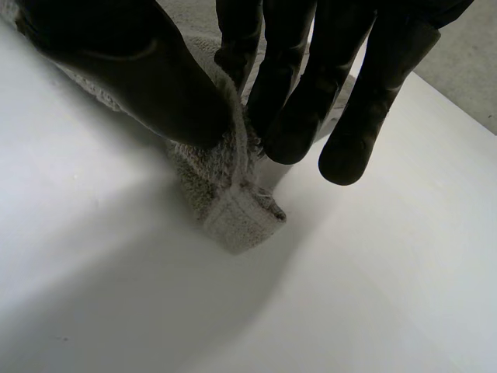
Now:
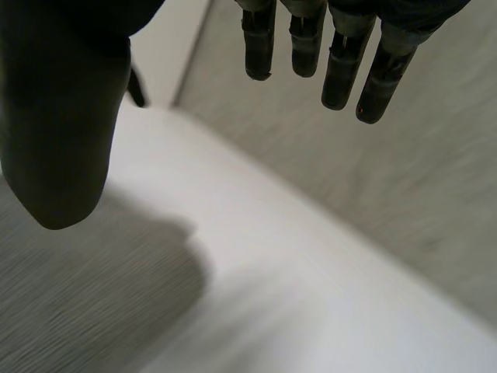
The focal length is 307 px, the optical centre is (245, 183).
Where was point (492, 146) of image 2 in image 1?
out of view
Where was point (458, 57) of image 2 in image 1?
out of view
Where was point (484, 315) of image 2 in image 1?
[463, 97]
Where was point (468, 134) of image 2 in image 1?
out of view
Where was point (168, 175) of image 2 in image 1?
out of view
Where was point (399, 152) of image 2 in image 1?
out of view
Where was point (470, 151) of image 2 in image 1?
out of view
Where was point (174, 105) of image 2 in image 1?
out of view
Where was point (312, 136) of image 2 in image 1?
out of view
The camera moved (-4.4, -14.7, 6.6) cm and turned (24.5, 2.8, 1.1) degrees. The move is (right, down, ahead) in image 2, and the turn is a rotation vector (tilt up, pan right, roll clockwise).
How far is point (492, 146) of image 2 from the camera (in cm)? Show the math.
In image 1: out of view, so can't triangulate
Depth by eye ≈ 51.5 cm
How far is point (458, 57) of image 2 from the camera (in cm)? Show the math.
In image 1: out of view, so can't triangulate
Depth by eye ≈ 53.6 cm
